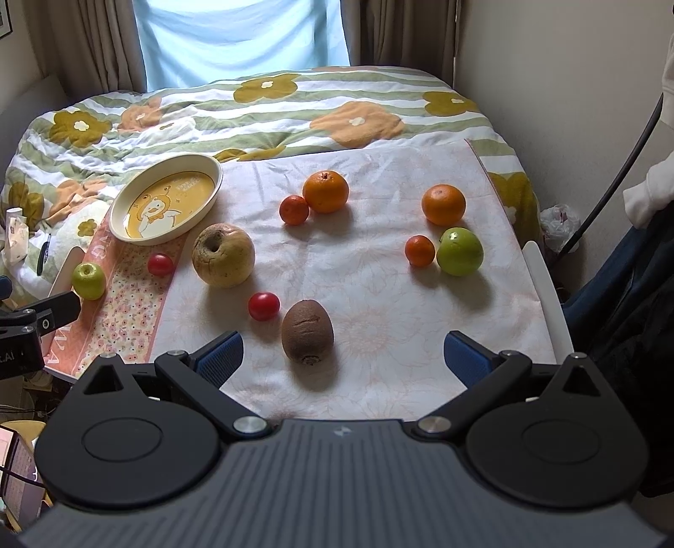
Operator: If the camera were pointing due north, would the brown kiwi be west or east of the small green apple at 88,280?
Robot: east
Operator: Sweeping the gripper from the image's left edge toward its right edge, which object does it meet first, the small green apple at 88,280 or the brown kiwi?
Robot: the small green apple
